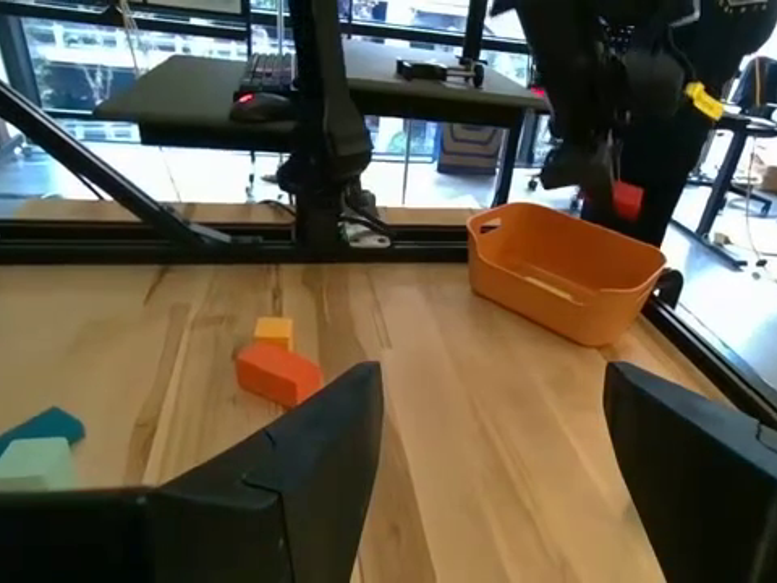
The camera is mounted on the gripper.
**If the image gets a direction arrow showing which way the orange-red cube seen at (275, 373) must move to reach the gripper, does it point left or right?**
Right

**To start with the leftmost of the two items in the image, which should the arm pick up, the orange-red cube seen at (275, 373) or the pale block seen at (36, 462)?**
The pale block

